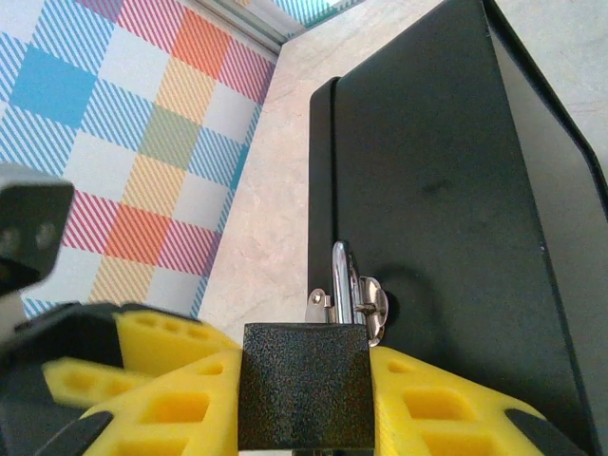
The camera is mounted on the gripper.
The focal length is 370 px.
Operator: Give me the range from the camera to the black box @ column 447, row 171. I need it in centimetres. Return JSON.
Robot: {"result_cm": 11.8}
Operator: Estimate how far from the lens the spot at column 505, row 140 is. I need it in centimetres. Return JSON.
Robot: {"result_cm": 10.5}
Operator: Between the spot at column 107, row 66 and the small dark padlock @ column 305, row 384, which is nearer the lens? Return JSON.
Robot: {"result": "small dark padlock @ column 305, row 384"}
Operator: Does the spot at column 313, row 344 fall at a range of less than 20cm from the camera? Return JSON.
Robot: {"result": true}
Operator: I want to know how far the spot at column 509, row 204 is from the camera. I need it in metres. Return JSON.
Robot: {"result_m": 0.100}
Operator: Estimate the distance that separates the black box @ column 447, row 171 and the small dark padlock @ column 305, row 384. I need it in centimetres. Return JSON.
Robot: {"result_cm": 7.8}
